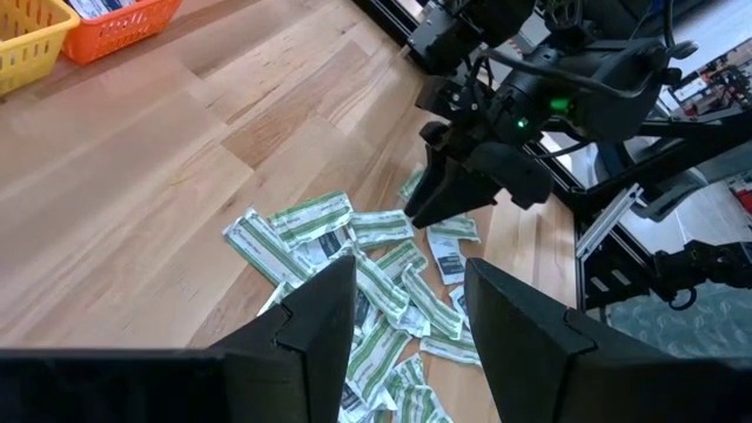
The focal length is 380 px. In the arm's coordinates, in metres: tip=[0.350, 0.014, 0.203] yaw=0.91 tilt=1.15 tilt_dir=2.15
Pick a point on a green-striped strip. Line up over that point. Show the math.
Green-striped strip: pixel (260, 236)
Where the gripper would land: (207, 413)
Error right in the image ≈ 0.003 m
Error up in the image ≈ 0.129 m
Image right, in the arm's axes = (cos(yaw), sin(yaw)) = (cos(0.91), sin(0.91)) = (0.614, 0.790)
Image up, in the arm's axes = (-sin(yaw), cos(yaw)) = (-0.790, 0.614)
Move = error right · image right + error up · image up = 0.003 · (0.614, 0.790) + 0.129 · (-0.790, 0.614) = (-0.100, 0.082) m
Target = tip + move = (0.350, 0.014) + (-0.100, 0.082) = (0.250, 0.096) m
Distance to move = √((-0.100)² + 0.082²) = 0.129 m
Lined up before the move (within 0.02 m)? 0.129 ≥ 0.02, so no
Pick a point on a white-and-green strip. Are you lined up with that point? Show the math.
White-and-green strip: pixel (444, 317)
Where the gripper would land: (207, 413)
Error right in the image ≈ 0.200 m
Error up in the image ≈ 0.110 m
Image right, in the arm's axes = (cos(yaw), sin(yaw)) = (cos(0.91), sin(0.91)) = (0.614, 0.790)
Image up, in the arm's axes = (-sin(yaw), cos(yaw)) = (-0.790, 0.614)
Move = error right · image right + error up · image up = 0.200 · (0.614, 0.790) + 0.110 · (-0.790, 0.614) = (0.036, 0.226) m
Target = tip + move = (0.350, 0.014) + (0.036, 0.226) = (0.386, 0.240) m
Distance to move = √(0.036² + 0.226²) = 0.229 m
Lined up (within 0.02 m)? 0.229 ≥ 0.02, so no
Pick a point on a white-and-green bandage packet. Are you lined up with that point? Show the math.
White-and-green bandage packet: pixel (322, 213)
Where the gripper would land: (207, 413)
Error right in the image ≈ 0.052 m
Error up in the image ≈ 0.174 m
Image right, in the arm's axes = (cos(yaw), sin(yaw)) = (cos(0.91), sin(0.91)) = (0.614, 0.790)
Image up, in the arm's axes = (-sin(yaw), cos(yaw)) = (-0.790, 0.614)
Move = error right · image right + error up · image up = 0.052 · (0.614, 0.790) + 0.174 · (-0.790, 0.614) = (-0.106, 0.148) m
Target = tip + move = (0.350, 0.014) + (-0.106, 0.148) = (0.244, 0.162) m
Distance to move = √((-0.106)² + 0.148²) = 0.182 m
Lined up (within 0.02 m)? 0.182 ≥ 0.02, so no
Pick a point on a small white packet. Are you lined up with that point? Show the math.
Small white packet: pixel (450, 259)
Where the gripper would land: (207, 413)
Error right in the image ≈ 0.213 m
Error up in the image ≈ 0.182 m
Image right, in the arm's axes = (cos(yaw), sin(yaw)) = (cos(0.91), sin(0.91)) = (0.614, 0.790)
Image up, in the arm's axes = (-sin(yaw), cos(yaw)) = (-0.790, 0.614)
Move = error right · image right + error up · image up = 0.213 · (0.614, 0.790) + 0.182 · (-0.790, 0.614) = (-0.013, 0.280) m
Target = tip + move = (0.350, 0.014) + (-0.013, 0.280) = (0.337, 0.294) m
Distance to move = √((-0.013)² + 0.280²) = 0.280 m
Lined up (within 0.02 m)? 0.280 ≥ 0.02, so no
